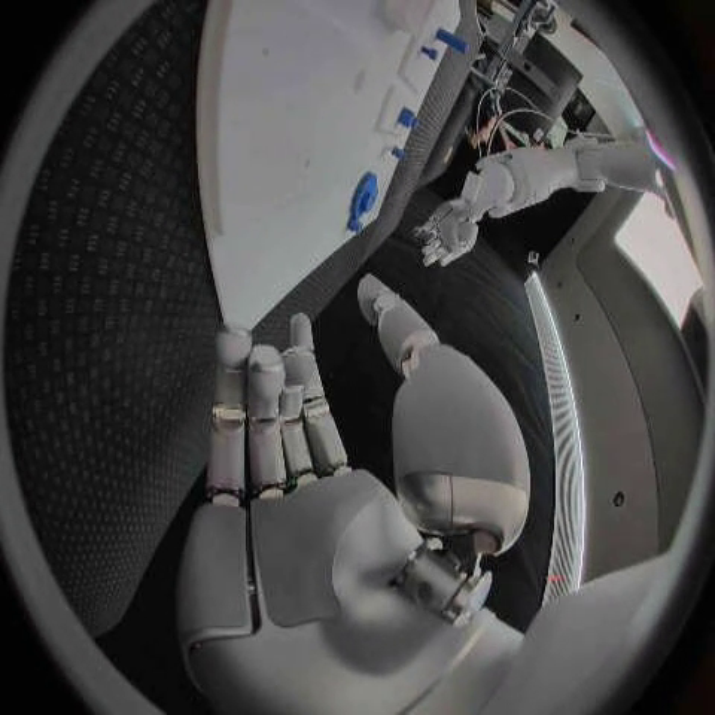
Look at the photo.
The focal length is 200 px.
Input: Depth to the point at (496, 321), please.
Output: Looks like 134.9 cm.
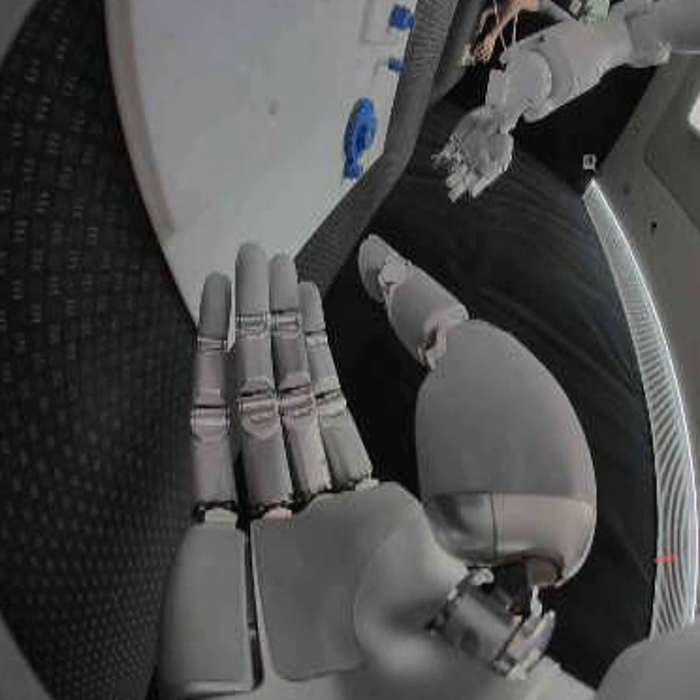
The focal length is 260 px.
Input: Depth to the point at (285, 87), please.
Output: Looks like 13.1 cm.
